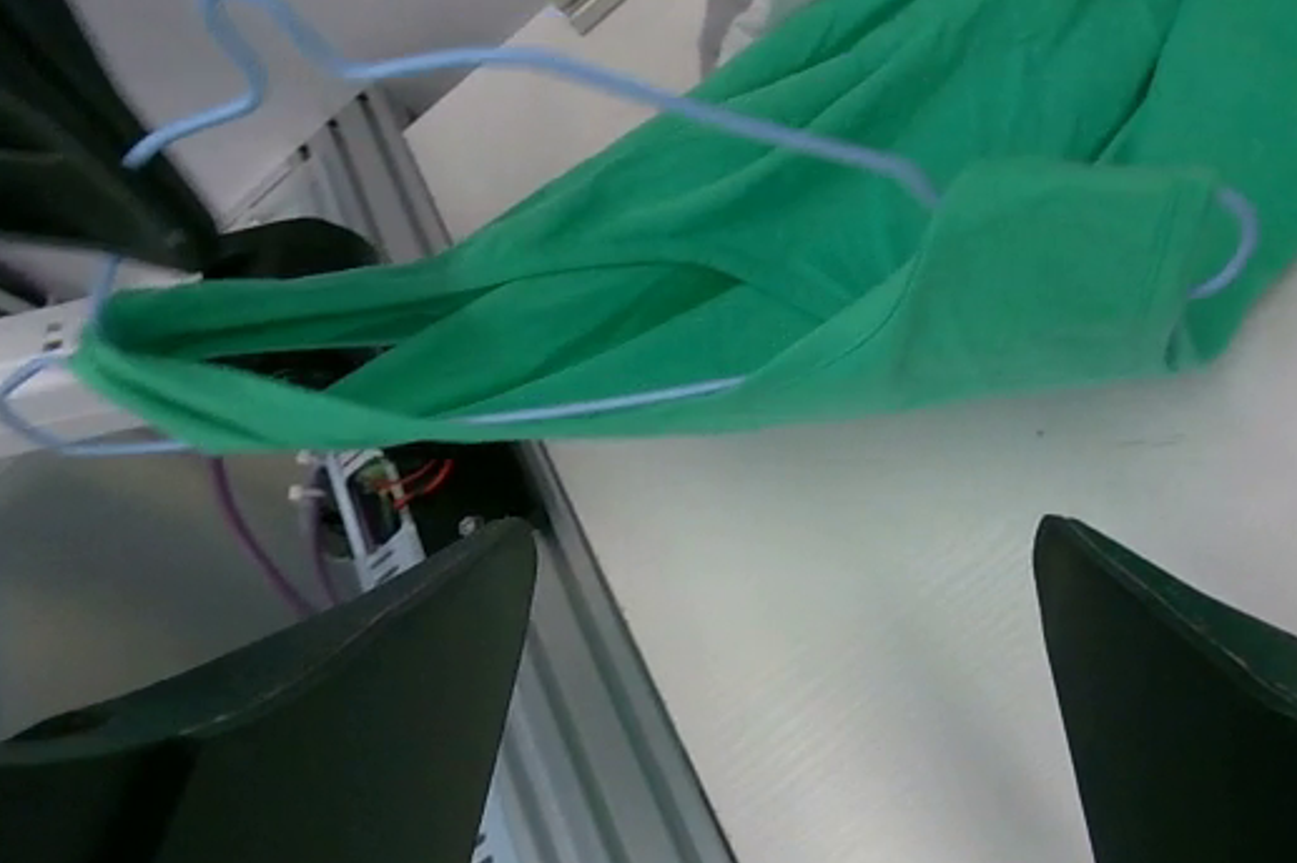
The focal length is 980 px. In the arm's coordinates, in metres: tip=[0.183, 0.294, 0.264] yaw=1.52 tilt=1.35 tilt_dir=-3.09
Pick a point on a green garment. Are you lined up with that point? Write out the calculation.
Green garment: at (1105, 41)
Where the gripper would land, going straight down: (1064, 749)
Gap right in the image ≈ 0.058 m
Gap up in the image ≈ 0.275 m
Image right, in the arm's axes = (cos(yaw), sin(yaw)) = (cos(1.52), sin(1.52)) = (0.051, 0.999)
Image up, in the arm's axes = (-sin(yaw), cos(yaw)) = (-0.999, 0.051)
Move = gap right × image right + gap up × image up = 0.058 × (0.051, 0.999) + 0.275 × (-0.999, 0.051) = (-0.272, 0.072) m
Target = tip + move = (0.183, 0.294) + (-0.272, 0.072) = (-0.089, 0.366) m
Length of the move = √((-0.272)² + 0.072²) = 0.281 m
Lined up (within 0.02 m)? 0.281 ≥ 0.02, so no
